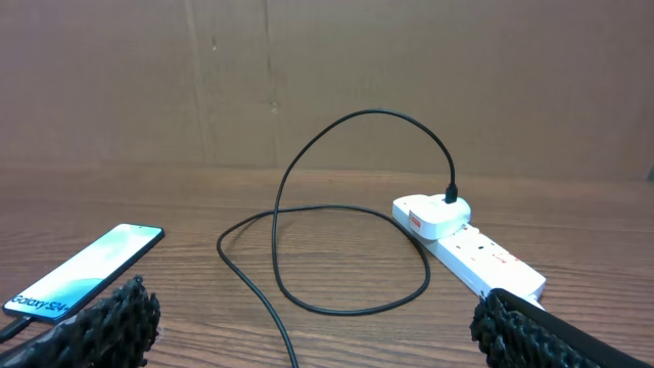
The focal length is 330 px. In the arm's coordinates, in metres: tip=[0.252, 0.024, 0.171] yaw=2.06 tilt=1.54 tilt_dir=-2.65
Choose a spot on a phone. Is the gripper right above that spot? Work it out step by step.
Phone: pixel (51, 301)
Going straight down, the gripper lands: below the image
Error right in the image ≈ -0.282 m
Error up in the image ≈ 0.174 m
Image right, in the arm's axes = (cos(yaw), sin(yaw)) = (cos(2.06), sin(2.06)) = (-0.470, 0.883)
Image up, in the arm's axes = (-sin(yaw), cos(yaw)) = (-0.883, -0.470)
Move = error right × image right + error up × image up = -0.282 × (-0.470, 0.883) + 0.174 × (-0.883, -0.470) = (-0.021, -0.331) m
Goal = tip + move = (0.252, 0.024) + (-0.021, -0.331) = (0.231, -0.307) m
Distance to move = √((-0.021)² + (-0.331)²) = 0.332 m
Lined up (within 0.02 m)? 0.332 ≥ 0.02, so no
